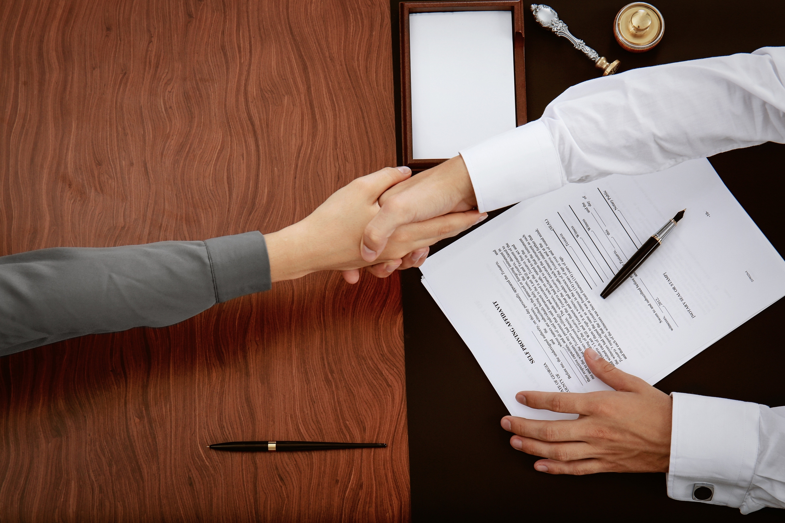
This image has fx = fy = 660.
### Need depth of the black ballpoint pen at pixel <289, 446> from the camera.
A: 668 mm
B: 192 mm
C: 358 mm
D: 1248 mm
A

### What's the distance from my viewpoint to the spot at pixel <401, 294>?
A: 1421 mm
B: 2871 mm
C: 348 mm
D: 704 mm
D

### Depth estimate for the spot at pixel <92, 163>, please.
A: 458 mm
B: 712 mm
B

